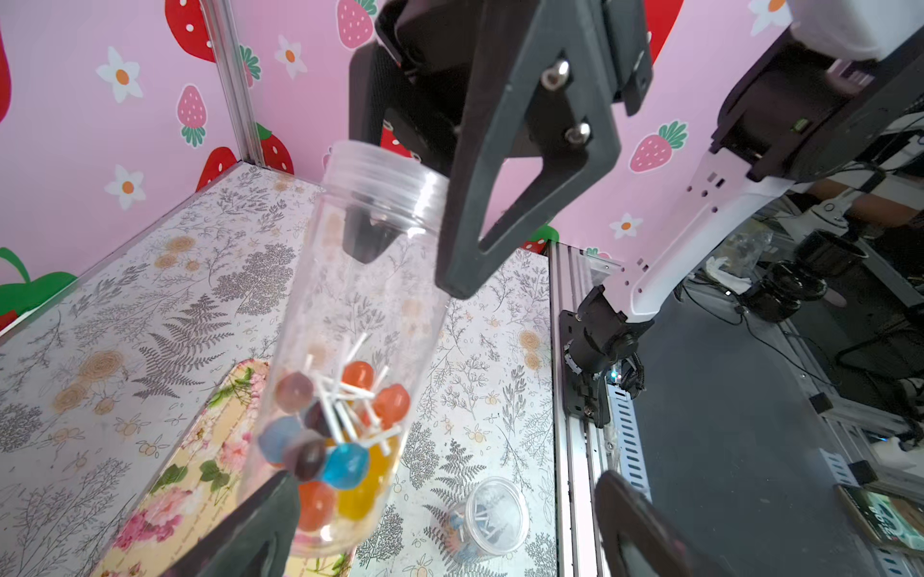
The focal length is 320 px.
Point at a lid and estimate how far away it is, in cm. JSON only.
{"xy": [390, 181], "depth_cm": 9.9}
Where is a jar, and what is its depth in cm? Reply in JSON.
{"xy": [325, 391], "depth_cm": 10.6}
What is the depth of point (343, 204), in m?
0.101
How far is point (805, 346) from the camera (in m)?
0.687
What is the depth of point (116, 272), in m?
0.493
